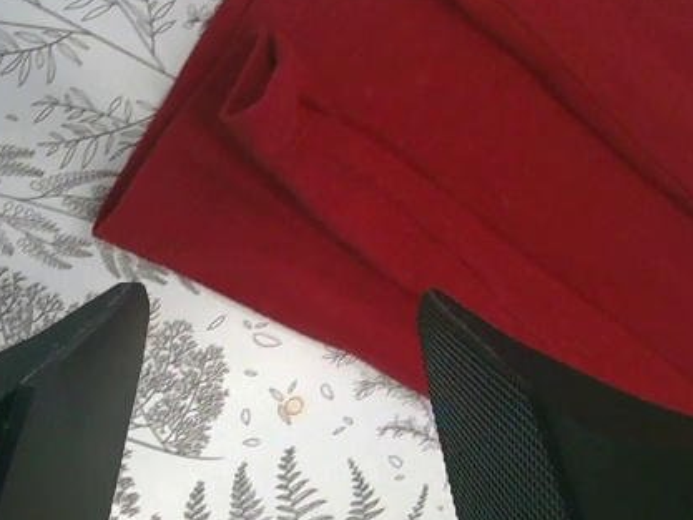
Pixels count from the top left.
1. Which is more close to camera, point x=52, y=296 or point x=640, y=201?
Point x=52, y=296.
2. What's nearer the camera in this picture, point x=67, y=422 or point x=77, y=70?
Point x=67, y=422.
3. Guess how far point x=474, y=353 is from the lens.
10.7 centimeters.
4. Point x=241, y=348 — depth?
23.8 centimeters.
5. Tell me how far into the scene point x=524, y=161 sits, measured from the camera.
25.8 centimeters.
6. Point x=474, y=353 to point x=640, y=201, how far?
21.3 centimeters.
